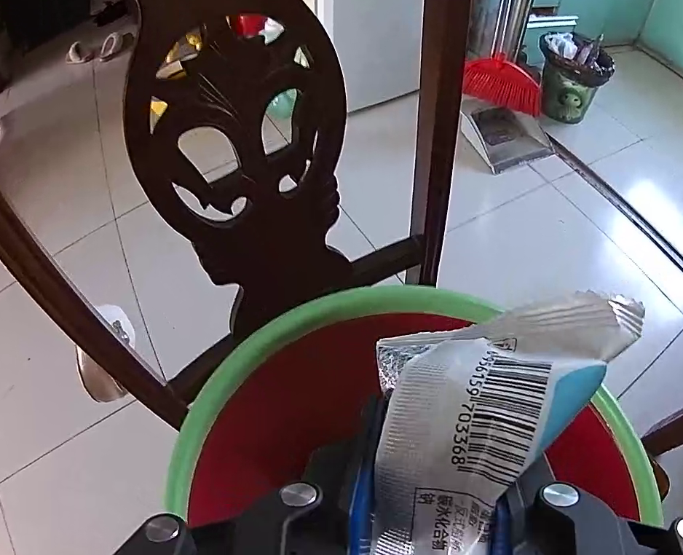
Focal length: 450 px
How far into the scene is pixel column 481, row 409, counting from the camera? About 85 millimeters.
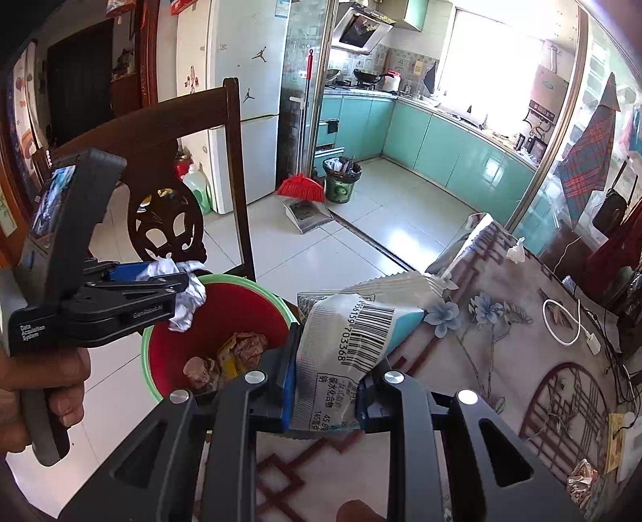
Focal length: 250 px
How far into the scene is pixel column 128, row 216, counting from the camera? About 341 millimeters.
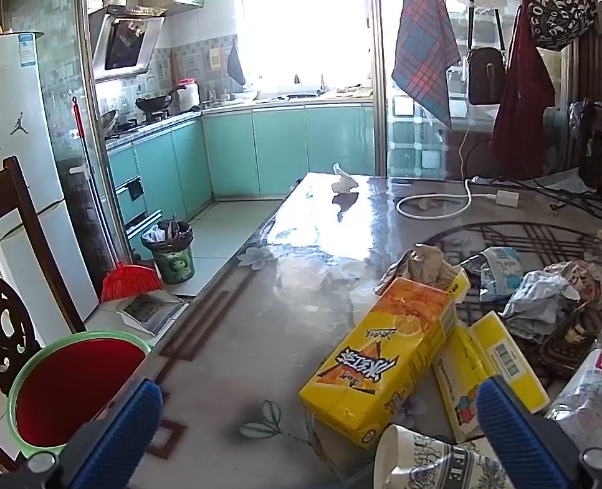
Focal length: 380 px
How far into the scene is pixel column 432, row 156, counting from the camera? About 1262 millimeters.
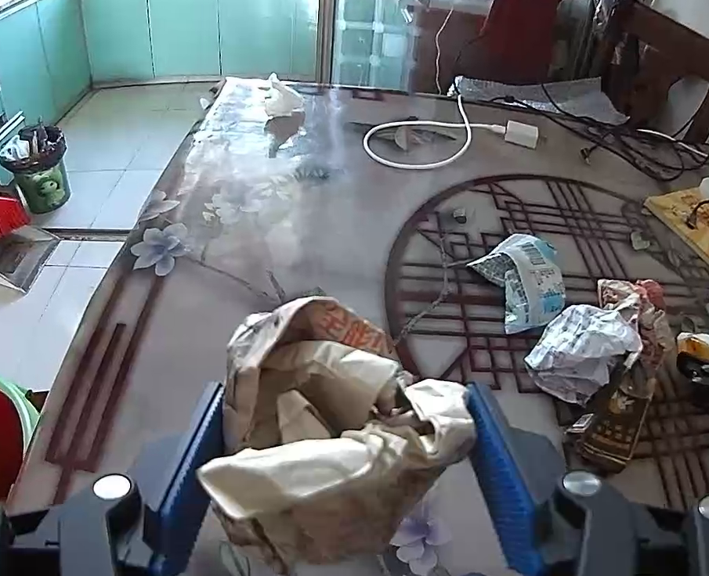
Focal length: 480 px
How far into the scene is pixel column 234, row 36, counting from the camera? About 2307 millimeters.
